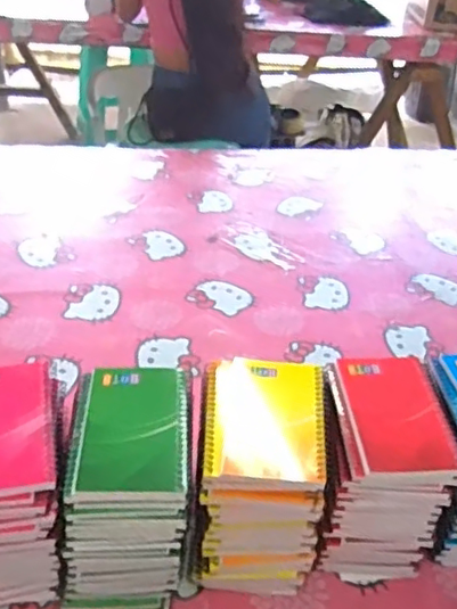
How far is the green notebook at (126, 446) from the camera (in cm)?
54.2
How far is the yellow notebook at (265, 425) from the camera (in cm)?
57.3
